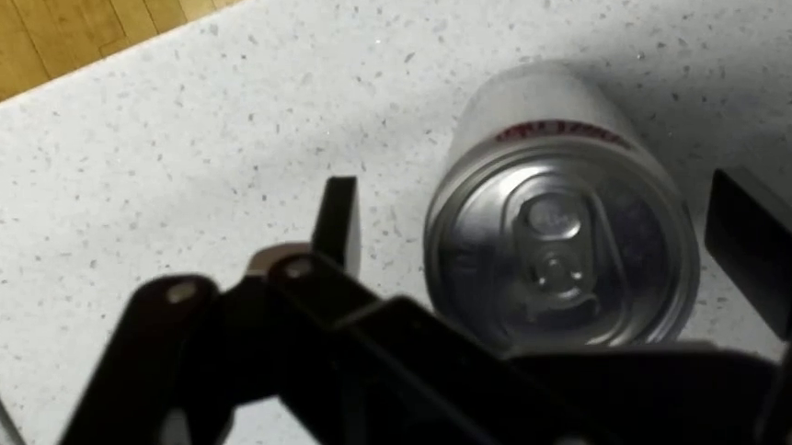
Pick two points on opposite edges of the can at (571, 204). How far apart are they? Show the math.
Physical size ≈ 5.1 cm
Edge pixels: (427, 214), (682, 198)
Size in the image = √((682 - 427)² + (214 - 198)²) = 256 px
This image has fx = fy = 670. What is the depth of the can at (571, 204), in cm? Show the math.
Depth = focal length · physical size / size in the image = 670 · 5.1 / 256 = 13.3 cm
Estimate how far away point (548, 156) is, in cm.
13.2
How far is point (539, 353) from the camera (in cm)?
9.9
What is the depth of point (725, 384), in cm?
9.0
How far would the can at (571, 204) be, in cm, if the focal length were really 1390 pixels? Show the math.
Depth = focal length · physical size / size in the image = 1390 · 5.1 / 256 = 27.7 cm
